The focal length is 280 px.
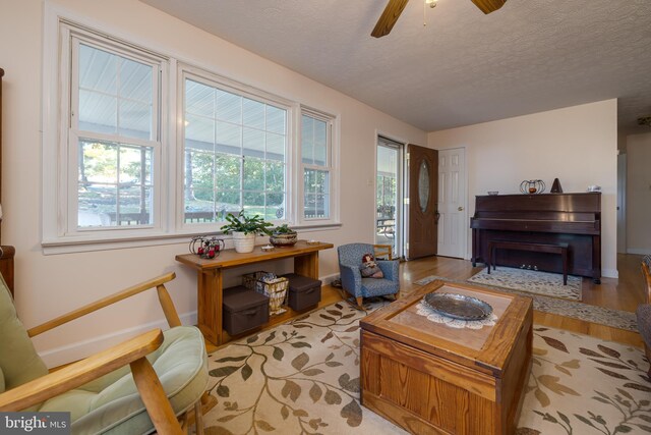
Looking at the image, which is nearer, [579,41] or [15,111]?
[15,111]

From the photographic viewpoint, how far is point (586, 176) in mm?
4285

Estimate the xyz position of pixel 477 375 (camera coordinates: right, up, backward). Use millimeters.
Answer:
(621, -644, -1127)

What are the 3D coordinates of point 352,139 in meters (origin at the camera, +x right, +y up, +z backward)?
(0.40, 1.17, -4.11)

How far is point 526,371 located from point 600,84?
3.93 m

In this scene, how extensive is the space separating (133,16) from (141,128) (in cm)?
85

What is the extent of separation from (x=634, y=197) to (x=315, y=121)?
676 cm

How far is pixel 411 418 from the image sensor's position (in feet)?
4.36

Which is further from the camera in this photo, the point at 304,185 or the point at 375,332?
the point at 304,185

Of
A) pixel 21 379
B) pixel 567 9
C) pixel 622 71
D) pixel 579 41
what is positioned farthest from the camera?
pixel 622 71

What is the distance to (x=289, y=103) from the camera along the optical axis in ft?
10.8

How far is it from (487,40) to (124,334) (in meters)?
4.10

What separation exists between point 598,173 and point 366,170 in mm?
3493

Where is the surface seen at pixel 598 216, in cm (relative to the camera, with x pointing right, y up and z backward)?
(377, 1, -381)

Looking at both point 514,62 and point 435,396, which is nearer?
point 435,396

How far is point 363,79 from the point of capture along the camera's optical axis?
350 centimetres

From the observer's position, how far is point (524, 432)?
1.33 meters

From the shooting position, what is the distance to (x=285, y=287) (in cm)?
266

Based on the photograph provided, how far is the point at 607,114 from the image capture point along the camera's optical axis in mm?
4051

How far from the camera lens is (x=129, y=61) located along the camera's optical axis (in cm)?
224

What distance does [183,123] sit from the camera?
245 cm

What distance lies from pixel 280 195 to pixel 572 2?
121 inches

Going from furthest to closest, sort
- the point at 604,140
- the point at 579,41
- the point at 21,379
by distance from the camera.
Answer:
the point at 604,140
the point at 579,41
the point at 21,379
